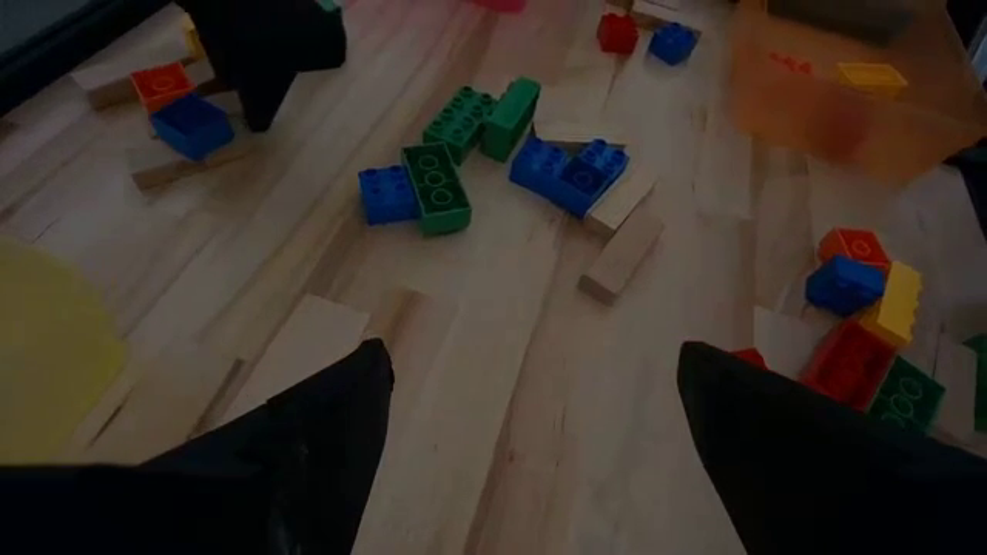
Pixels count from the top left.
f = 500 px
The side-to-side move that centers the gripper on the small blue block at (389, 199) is 80 mm left.
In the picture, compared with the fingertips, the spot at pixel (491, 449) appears lower.
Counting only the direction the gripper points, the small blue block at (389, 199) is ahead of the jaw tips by 222 mm.
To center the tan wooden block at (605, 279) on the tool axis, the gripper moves 57 mm right and 51 mm down.
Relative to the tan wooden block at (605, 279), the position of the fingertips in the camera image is lower.
